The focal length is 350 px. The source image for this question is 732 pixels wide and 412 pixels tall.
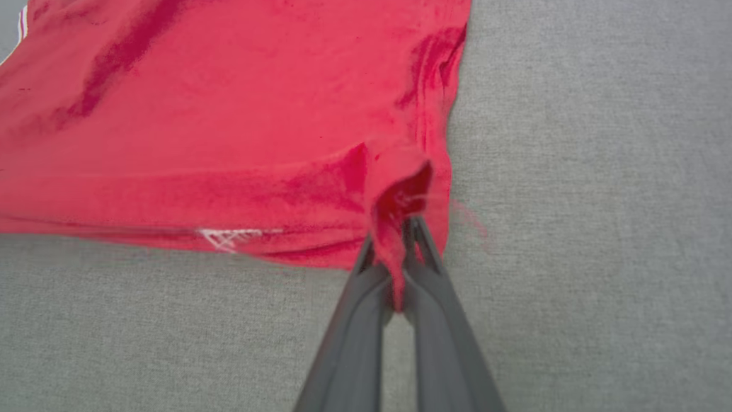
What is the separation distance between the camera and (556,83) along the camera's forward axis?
0.207 meters

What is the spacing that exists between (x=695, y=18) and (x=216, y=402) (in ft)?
1.261

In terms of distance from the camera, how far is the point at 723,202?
0.537 ft

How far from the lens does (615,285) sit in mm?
159

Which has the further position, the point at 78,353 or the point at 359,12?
the point at 359,12

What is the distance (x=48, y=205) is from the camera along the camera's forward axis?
0.223 meters

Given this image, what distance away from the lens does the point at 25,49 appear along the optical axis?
0.306 m

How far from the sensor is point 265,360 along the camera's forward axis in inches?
6.96

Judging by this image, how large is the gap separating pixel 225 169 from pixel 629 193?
22.5cm

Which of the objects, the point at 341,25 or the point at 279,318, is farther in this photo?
the point at 341,25

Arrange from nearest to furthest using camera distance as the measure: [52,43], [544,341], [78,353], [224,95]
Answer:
1. [544,341]
2. [78,353]
3. [224,95]
4. [52,43]

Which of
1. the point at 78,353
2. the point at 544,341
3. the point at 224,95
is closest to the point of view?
the point at 544,341

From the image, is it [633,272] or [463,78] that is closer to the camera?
[633,272]

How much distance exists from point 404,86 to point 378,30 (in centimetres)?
6.4

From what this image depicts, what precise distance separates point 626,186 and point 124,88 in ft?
1.118

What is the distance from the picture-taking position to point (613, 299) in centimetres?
15.7

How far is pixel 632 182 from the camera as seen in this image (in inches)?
6.88

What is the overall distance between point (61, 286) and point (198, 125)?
0.409ft

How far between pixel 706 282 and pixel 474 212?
0.385 feet

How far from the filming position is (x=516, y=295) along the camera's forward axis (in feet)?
0.543

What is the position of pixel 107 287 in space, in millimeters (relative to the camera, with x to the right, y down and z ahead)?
(-148, 47, 208)

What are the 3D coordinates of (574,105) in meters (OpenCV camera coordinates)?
(0.126, -0.062, 0.198)

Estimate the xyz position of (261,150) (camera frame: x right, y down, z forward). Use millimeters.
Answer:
(-62, -34, 213)
